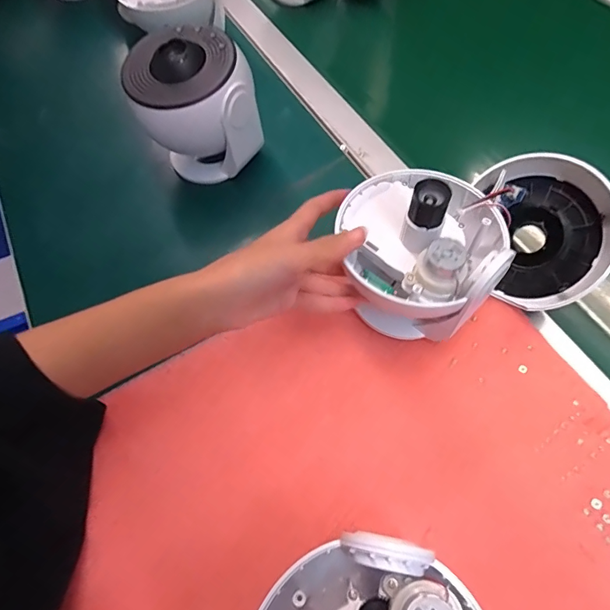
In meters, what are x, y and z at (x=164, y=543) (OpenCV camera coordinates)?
(-0.094, 0.161, 0.298)

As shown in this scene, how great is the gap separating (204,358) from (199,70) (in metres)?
0.25

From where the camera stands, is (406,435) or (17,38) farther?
(17,38)

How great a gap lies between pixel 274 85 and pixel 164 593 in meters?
0.51

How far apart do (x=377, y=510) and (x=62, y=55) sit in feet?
2.37

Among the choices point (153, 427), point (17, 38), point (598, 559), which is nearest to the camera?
point (598, 559)

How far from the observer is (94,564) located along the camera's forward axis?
29.1 centimetres

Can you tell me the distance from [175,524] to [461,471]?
202mm

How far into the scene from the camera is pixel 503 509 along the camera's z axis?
0.921 feet

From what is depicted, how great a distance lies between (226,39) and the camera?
15.37 inches

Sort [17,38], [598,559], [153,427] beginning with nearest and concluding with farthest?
[598,559] → [153,427] → [17,38]

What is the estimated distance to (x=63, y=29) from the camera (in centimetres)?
63.8

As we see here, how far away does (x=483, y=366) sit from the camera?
329 millimetres

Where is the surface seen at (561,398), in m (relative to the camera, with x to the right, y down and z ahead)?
(0.189, 0.069, 0.308)

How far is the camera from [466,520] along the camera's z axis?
280mm

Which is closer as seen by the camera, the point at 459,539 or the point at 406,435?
the point at 459,539

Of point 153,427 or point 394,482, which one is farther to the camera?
point 153,427

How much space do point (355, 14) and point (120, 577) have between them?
0.76 m

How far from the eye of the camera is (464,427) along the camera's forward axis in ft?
1.02

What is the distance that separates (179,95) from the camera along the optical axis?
0.37 m

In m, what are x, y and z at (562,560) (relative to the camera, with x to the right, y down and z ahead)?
(0.161, 0.159, 0.263)

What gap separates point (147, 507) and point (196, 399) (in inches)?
3.13

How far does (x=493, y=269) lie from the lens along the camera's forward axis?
25.6cm
